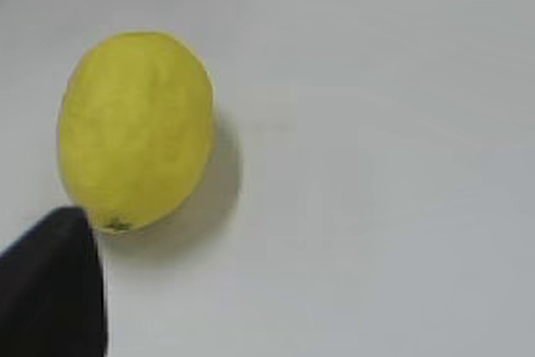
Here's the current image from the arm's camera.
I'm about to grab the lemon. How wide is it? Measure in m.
0.055
